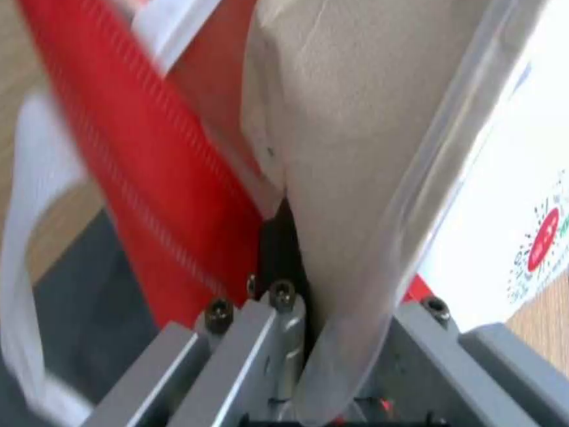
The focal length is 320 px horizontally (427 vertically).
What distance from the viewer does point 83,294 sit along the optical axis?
0.700ft

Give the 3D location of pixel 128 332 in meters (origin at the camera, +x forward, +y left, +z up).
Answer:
(0.210, 0.106, -0.061)

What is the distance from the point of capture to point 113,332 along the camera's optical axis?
0.208 meters

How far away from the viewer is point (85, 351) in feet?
0.656

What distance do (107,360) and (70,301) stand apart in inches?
1.65

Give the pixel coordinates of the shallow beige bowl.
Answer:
(346,143)

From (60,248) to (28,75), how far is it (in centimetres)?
14.1

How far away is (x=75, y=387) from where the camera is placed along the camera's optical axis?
19.1 cm

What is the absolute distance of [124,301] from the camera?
219 millimetres

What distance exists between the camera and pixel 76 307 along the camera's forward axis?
20.9 cm

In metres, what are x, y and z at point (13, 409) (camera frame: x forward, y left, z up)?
(0.179, 0.160, -0.087)

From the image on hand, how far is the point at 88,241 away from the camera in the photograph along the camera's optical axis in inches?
9.01

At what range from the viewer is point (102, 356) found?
20.1 centimetres

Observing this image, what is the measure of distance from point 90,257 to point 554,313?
1.348 feet
